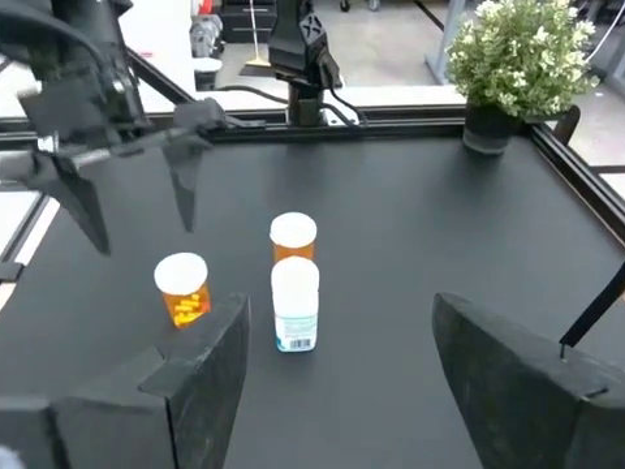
Tell me the distance from the viewpoint to the point at column 235, row 437.
Estimated at 0.34 meters.
Tell me the distance from the viewpoint to the point at column 606, row 140.
Estimated at 2.38 meters.
Tell me the distance from the viewpoint to the point at column 353, row 443.
Estimated at 0.34 meters.
Tell me the distance from the viewpoint to the point at column 301, row 271.
Estimated at 0.35 meters.
